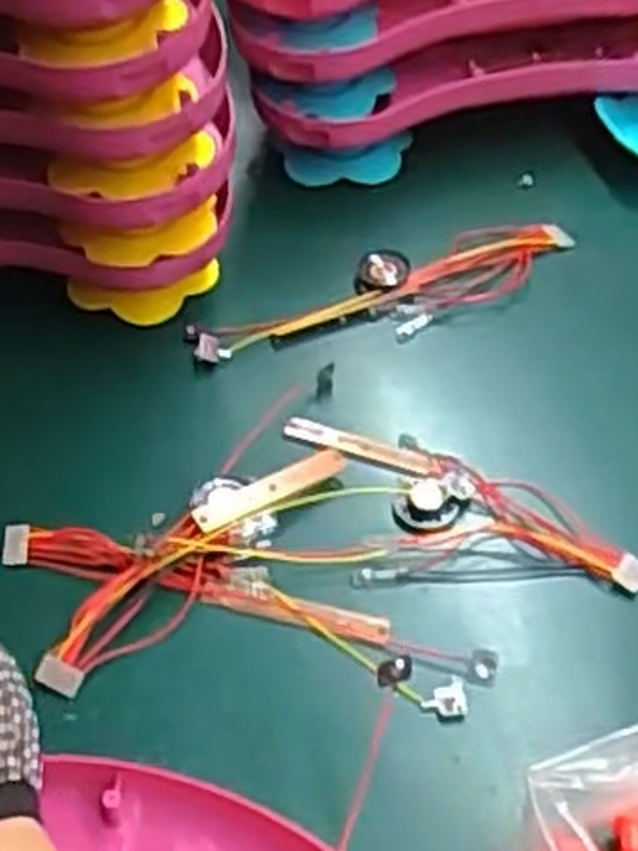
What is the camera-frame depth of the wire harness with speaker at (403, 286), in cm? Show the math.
Edges: (186, 330), (571, 248)
Physical size across the line of sight ≈ 20.5 cm
Size in the image = √((571 − 186)² + (330 − 248)²) = 394 px
Focal length ≈ 1190 px
Depth = focal length × physical size ÷ size in the image = 1190 × 20.5 ÷ 394 = 61.9 cm
